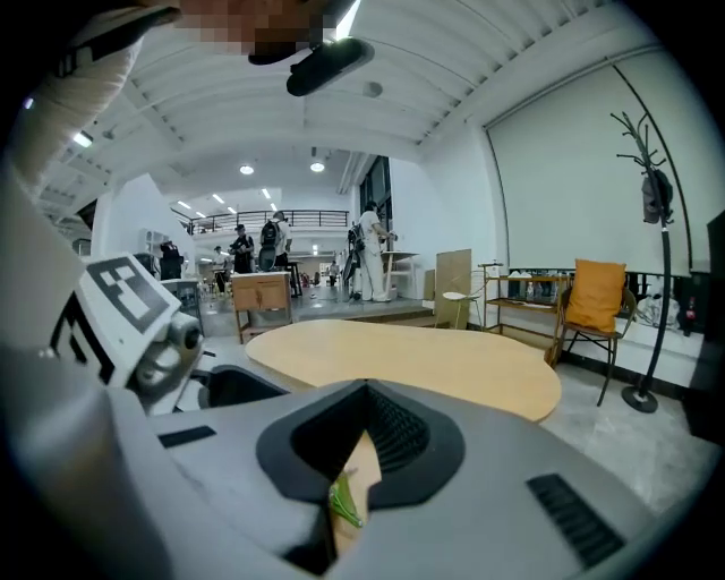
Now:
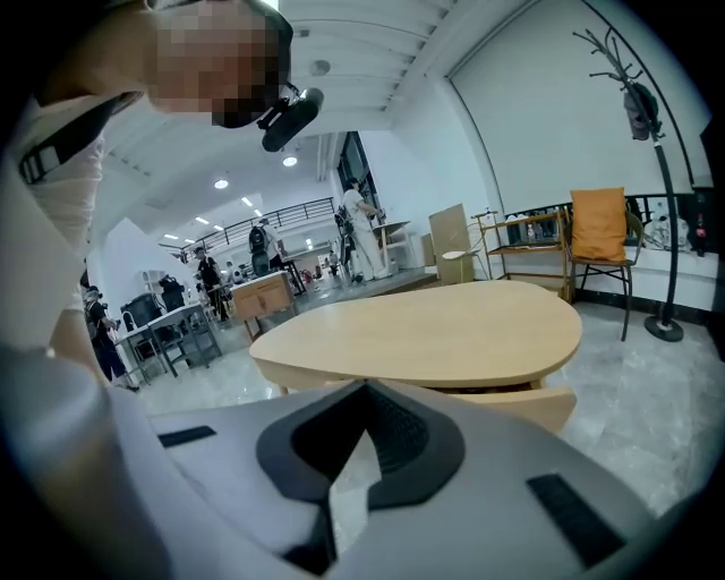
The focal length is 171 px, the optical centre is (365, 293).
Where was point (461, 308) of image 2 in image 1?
[457, 355]
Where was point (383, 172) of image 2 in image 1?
[403, 202]
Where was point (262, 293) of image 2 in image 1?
[261, 288]
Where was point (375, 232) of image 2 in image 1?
[383, 256]
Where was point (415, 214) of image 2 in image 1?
[424, 248]
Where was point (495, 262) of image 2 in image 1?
[491, 311]
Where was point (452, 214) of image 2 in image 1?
[460, 257]
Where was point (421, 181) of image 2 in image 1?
[438, 219]
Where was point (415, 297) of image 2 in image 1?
[414, 333]
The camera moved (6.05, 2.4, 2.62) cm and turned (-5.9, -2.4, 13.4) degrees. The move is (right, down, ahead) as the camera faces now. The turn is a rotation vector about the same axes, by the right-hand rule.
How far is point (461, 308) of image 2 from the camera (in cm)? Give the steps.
In image 1: (457, 355)
Lens distortion: too large to triangulate
Depth by eye ≈ 43.4 cm
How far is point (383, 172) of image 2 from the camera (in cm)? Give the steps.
In image 1: (403, 202)
Lens distortion: too large to triangulate
Depth by eye ≈ 290.7 cm
